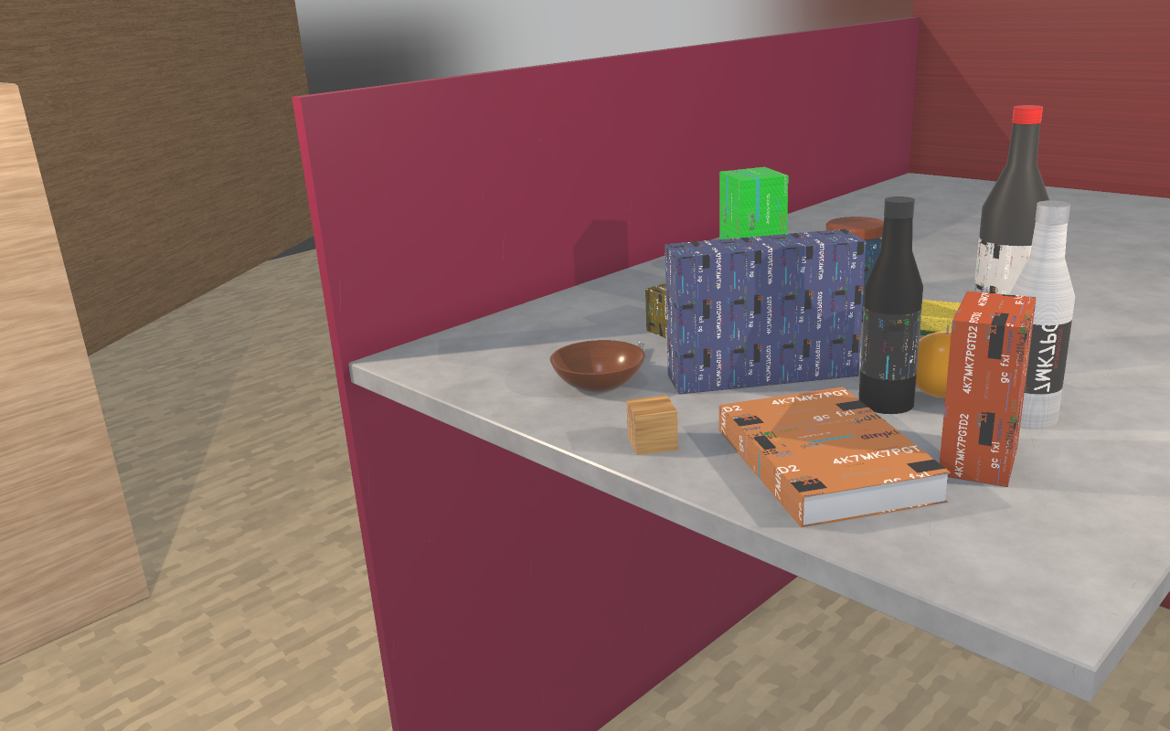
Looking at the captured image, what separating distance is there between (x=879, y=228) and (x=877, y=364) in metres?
0.32

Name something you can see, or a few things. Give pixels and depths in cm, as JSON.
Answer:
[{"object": "bottle", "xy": [1048, 314], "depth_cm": 96.3}]

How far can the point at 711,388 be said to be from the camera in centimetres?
114.5

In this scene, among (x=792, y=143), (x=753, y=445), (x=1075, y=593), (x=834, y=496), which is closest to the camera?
(x=1075, y=593)

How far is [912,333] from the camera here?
3.386 ft

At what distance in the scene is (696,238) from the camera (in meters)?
1.77

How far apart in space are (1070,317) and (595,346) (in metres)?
0.54

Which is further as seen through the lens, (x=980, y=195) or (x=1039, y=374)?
(x=980, y=195)

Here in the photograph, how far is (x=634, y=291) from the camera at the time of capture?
1533 mm

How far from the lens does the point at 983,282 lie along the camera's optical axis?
45.43 inches

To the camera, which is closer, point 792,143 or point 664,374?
point 664,374

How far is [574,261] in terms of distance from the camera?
1563 millimetres

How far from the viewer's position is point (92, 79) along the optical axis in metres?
4.11

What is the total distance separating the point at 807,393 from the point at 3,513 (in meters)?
1.88

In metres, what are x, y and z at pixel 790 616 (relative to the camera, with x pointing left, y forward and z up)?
(-0.468, 2.208, -0.572)

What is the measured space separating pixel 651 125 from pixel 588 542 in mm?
740

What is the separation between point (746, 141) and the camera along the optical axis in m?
1.81

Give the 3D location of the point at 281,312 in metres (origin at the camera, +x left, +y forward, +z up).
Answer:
(1.426, 4.559, 0.247)
